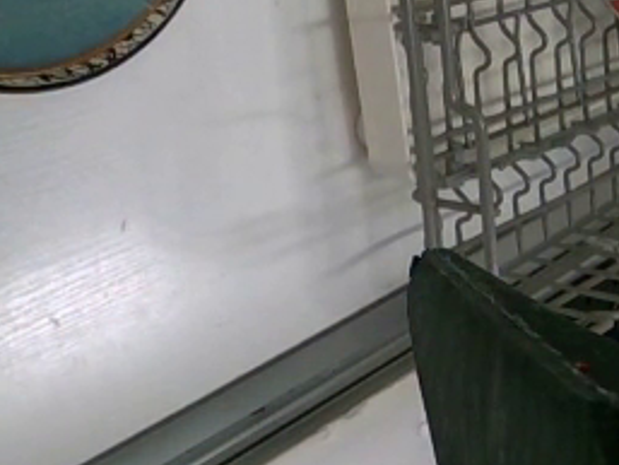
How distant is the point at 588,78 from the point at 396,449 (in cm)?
27.6

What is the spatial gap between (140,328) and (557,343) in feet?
1.292

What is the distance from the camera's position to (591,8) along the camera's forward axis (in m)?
0.645

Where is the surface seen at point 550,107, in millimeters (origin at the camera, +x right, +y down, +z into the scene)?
(153, -82, 629)

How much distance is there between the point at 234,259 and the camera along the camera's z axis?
51.9cm

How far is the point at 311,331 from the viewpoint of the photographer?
57.1 cm

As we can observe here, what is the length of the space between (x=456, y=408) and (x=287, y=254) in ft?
1.374

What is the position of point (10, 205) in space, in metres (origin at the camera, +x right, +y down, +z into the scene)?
(-0.136, -0.012, 0.418)

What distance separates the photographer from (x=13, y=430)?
0.437m

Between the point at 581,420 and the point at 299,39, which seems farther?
the point at 299,39

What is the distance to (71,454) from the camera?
462 millimetres

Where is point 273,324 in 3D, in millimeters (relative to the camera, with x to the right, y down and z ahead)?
(-22, 51, 548)

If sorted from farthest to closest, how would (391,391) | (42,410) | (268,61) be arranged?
(391,391) > (268,61) > (42,410)

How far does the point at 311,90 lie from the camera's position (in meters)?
0.542

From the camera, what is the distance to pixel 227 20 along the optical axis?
491 millimetres

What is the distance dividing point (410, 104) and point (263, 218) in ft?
0.335

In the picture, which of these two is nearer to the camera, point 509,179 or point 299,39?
point 299,39

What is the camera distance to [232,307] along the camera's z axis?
1.716 feet

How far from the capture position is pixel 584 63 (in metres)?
0.640

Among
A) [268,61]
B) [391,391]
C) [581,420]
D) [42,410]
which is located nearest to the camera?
[581,420]

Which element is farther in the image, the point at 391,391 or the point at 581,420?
the point at 391,391

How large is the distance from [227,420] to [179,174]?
0.146 metres
